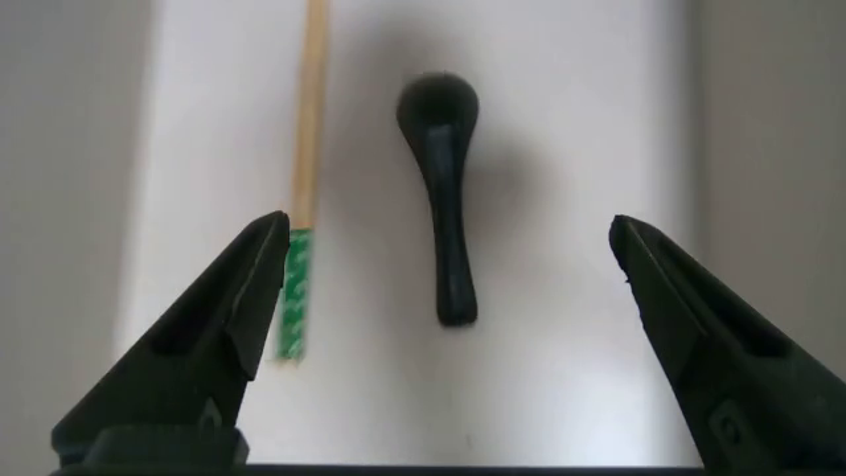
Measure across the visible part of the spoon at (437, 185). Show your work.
Actual size ~ 13.4 cm
Endpoints: (437, 73), (437, 310)
Size in pixels = 310 - 73 = 237 px
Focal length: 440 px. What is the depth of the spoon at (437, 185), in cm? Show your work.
Distance from the camera = focal length * actual size / size in pixels = 440 * 13.4 / 237 = 24.9 cm
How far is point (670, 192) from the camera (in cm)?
25.1
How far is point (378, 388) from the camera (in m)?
0.250
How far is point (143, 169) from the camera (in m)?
0.261
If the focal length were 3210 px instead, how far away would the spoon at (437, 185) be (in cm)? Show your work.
Distance from the camera = focal length * actual size / size in pixels = 3210 * 13.4 / 237 = 181.5 cm
